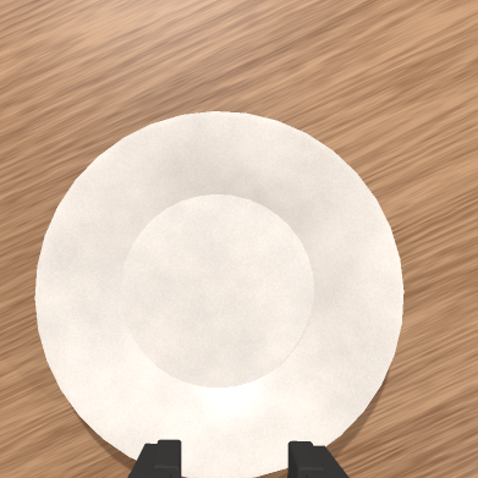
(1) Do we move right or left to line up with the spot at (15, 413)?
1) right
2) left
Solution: 2
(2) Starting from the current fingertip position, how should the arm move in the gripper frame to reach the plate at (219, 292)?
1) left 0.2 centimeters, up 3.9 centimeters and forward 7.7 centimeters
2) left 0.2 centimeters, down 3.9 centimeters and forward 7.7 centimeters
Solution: 1
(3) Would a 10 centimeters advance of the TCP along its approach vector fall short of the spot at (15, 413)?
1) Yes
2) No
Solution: 2
